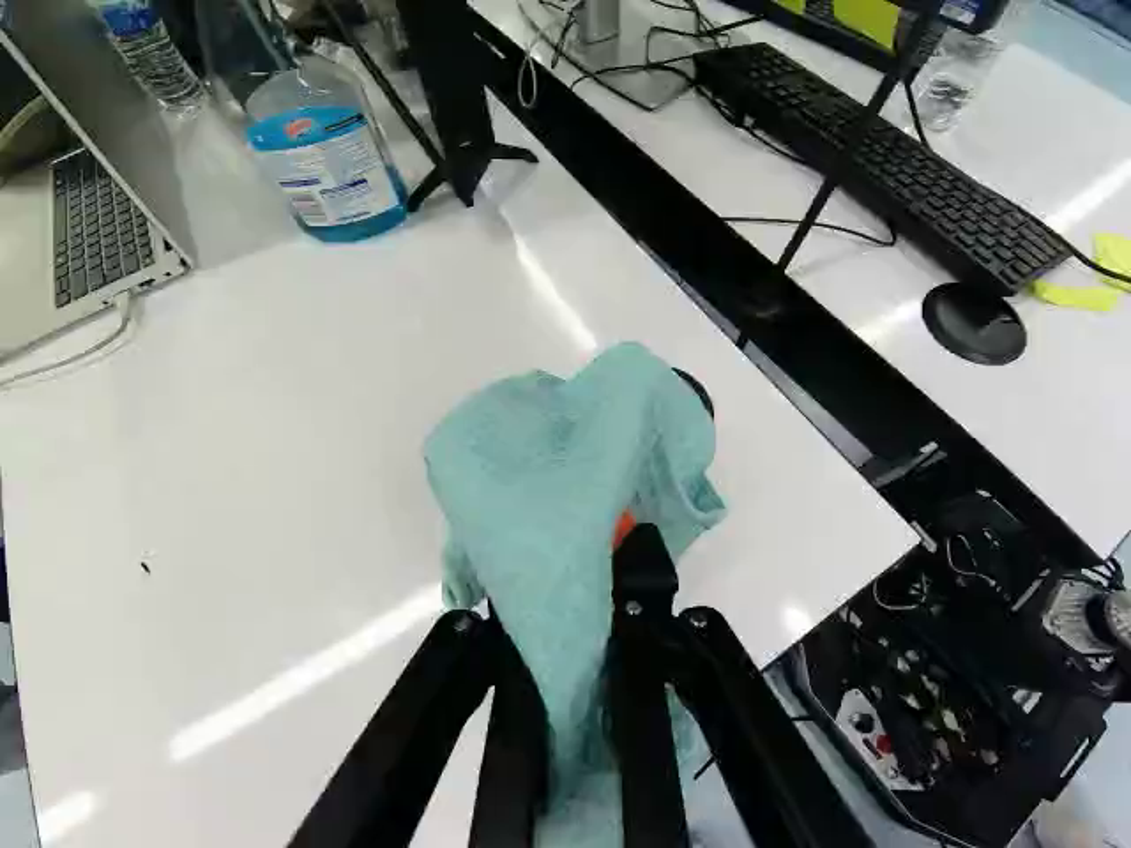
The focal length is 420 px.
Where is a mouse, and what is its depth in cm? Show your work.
Position in the image: (974, 324)
Endpoints: (924, 299), (1023, 349)
Size in pixels = sqrt((1023 - 924)^2 + (349 - 299)^2) = 111 px
Real size: about 9.0 cm
Distance = focal length * real size / size in pixels = 420 * 9.0 / 111 = 34.1 cm
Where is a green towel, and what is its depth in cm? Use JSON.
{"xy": [575, 451], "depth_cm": 15.2}
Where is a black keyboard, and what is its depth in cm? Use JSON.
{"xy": [884, 168], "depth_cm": 40.6}
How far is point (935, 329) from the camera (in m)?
0.363
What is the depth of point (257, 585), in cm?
29.8
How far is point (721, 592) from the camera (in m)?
0.290
